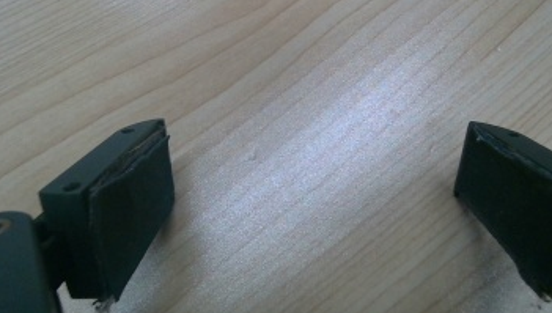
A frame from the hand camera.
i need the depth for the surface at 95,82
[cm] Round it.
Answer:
12 centimeters.
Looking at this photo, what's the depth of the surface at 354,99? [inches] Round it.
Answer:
5 inches.
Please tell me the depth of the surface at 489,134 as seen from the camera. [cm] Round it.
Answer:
8 centimeters.
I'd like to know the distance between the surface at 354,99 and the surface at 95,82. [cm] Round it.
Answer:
9 centimeters.
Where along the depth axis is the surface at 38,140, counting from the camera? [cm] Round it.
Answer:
11 centimeters.
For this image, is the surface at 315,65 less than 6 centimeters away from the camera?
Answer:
No.
